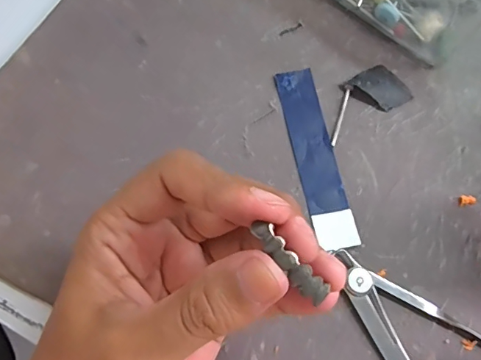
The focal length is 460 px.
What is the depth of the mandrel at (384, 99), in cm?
25.5
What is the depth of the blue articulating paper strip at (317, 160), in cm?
24.4
